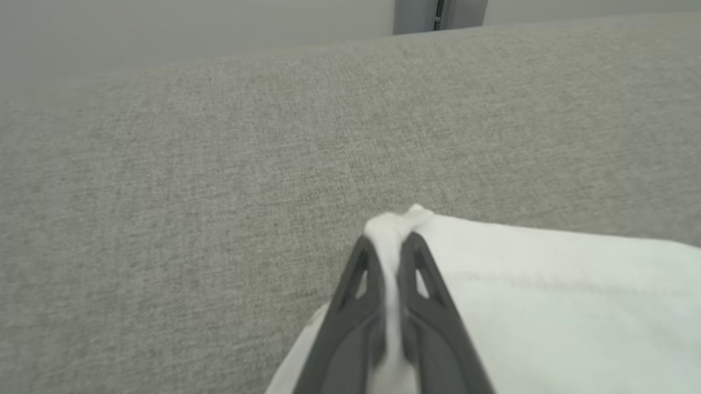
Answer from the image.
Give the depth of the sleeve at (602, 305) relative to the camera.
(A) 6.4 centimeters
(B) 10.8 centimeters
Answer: B
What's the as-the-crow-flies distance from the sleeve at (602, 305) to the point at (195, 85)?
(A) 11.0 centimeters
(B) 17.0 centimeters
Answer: B
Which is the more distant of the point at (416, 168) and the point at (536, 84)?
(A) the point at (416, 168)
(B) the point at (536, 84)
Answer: B
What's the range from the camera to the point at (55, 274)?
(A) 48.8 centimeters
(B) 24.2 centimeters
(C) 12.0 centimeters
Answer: C
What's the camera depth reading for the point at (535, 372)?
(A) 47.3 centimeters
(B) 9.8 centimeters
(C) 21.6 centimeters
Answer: B
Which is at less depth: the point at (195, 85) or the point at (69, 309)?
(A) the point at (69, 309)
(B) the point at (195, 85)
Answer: A
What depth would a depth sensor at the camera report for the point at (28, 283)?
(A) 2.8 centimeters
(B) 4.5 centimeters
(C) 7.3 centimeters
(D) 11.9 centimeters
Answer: D
